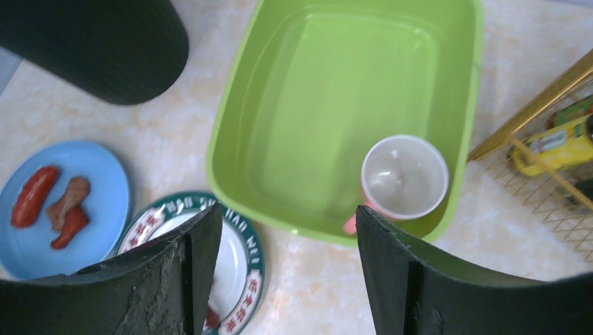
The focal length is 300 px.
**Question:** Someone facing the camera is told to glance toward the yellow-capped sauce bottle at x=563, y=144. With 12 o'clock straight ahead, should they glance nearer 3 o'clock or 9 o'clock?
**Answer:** 9 o'clock.

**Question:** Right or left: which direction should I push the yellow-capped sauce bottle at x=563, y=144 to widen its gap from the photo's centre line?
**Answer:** Right.

